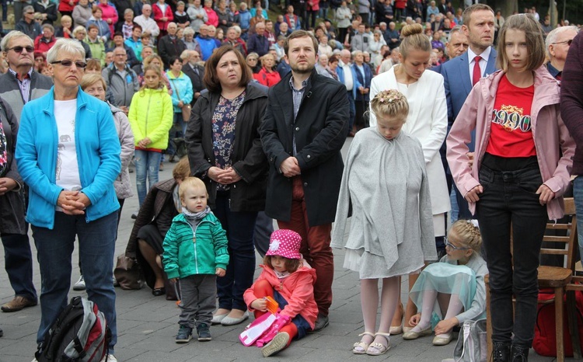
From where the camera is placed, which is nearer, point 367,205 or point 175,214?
point 367,205

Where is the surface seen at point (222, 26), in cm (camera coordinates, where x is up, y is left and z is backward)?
(429, 190, -3974)

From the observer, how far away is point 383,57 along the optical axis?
1769 inches

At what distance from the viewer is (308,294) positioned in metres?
10.1

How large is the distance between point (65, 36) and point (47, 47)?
176 centimetres

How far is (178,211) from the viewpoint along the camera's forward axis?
482 inches

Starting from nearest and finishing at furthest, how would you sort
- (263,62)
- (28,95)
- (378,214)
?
(378,214)
(28,95)
(263,62)

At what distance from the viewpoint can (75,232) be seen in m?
9.17

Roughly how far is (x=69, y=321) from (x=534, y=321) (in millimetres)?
2761

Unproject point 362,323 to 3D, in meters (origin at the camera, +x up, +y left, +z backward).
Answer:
(-1.04, -0.52, -10.51)

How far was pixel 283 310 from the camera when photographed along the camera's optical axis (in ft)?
32.9

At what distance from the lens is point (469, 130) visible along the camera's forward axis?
8.70m

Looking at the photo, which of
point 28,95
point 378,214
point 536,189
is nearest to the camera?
point 536,189

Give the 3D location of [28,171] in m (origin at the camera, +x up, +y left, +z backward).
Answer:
(0.06, 1.61, -8.80)

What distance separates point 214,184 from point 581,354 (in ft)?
10.9

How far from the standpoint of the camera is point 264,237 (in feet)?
44.0

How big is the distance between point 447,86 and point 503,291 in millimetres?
3069

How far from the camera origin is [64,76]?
8959 mm

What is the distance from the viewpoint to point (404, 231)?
30.9ft

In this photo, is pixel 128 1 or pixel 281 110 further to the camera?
pixel 128 1

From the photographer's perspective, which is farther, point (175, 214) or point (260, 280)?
point (175, 214)

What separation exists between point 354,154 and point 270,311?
4.42 feet

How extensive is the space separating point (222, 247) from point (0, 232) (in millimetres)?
1771
